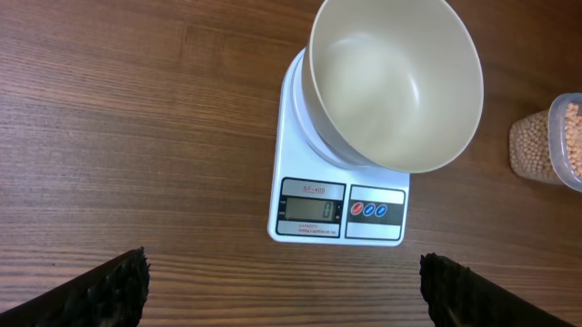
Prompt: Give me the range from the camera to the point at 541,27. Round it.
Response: 46 centimeters

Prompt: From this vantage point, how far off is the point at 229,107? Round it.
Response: 29 centimeters

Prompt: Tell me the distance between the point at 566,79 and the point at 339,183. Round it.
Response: 45 centimeters

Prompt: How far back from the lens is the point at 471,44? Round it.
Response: 26 centimeters

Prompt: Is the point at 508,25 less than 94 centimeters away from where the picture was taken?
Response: yes

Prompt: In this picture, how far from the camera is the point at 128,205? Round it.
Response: 26 centimeters

